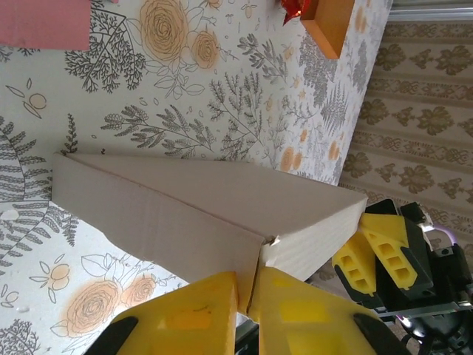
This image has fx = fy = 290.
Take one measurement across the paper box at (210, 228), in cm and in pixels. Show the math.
True span ≈ 15.5 cm
Opposite edges: (53, 187), (326, 259)
Apparent span = √((326 − 53)² + (259 − 187)²) = 282 px
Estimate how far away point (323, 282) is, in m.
0.757
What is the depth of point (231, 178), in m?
0.185
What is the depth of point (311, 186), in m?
0.228
